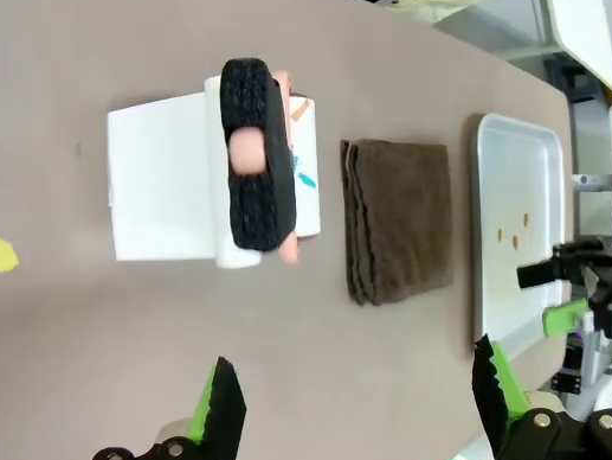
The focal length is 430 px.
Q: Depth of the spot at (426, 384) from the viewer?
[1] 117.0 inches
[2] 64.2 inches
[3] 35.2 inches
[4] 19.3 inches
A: [4] 19.3 inches
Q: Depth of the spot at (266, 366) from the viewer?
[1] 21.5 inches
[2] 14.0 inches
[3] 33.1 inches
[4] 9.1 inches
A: [2] 14.0 inches
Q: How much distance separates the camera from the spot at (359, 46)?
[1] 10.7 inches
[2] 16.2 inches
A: [2] 16.2 inches
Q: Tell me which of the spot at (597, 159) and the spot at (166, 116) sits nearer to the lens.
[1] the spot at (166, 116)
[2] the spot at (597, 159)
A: [1] the spot at (166, 116)
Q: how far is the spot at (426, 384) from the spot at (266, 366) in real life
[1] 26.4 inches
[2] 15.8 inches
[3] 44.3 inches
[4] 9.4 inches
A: [4] 9.4 inches
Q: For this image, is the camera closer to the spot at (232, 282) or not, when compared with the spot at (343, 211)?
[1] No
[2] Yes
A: [2] Yes
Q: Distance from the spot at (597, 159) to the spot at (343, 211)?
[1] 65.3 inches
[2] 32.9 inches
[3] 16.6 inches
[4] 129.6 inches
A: [4] 129.6 inches
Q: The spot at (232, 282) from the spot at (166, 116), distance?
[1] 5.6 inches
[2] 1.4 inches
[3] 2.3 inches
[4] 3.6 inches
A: [1] 5.6 inches
